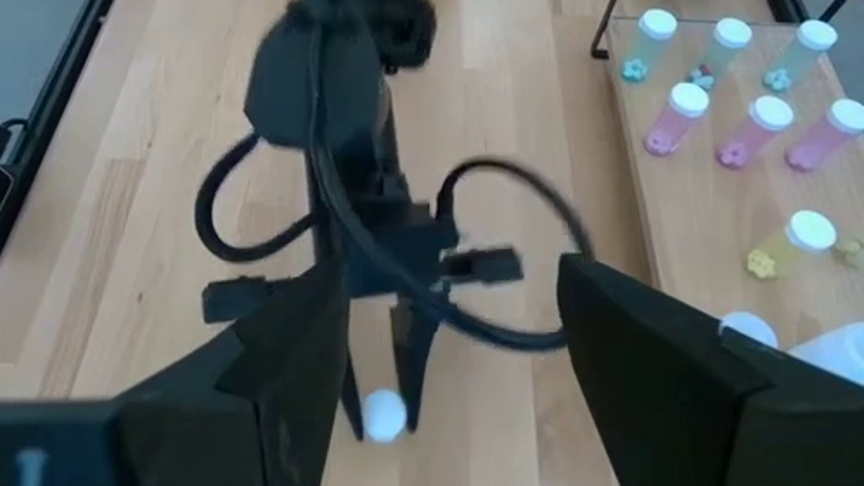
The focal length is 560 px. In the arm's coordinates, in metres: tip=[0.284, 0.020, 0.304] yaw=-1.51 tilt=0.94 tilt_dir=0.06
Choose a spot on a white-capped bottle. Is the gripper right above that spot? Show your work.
White-capped bottle: pixel (386, 419)
Spot straight below the gripper: (417, 466)
Error right in the image ≈ -0.019 m
Error up in the image ≈ 0.017 m
Image right, in the arm's axes = (cos(yaw), sin(yaw)) = (cos(-1.51), sin(-1.51)) = (0.061, -0.998)
Image up, in the arm's axes = (-sin(yaw), cos(yaw)) = (0.998, 0.061)
Move = error right × image right + error up × image up = -0.019 × (0.061, -0.998) + 0.017 × (0.998, 0.061) = (0.016, 0.020) m
Goal = tip + move = (0.284, 0.020) + (0.016, 0.020) = (0.300, 0.040) m
Distance to move = √(0.016² + 0.020²) = 0.026 m
Lined up (within 0.02 m)? 0.026 ≥ 0.02, so no
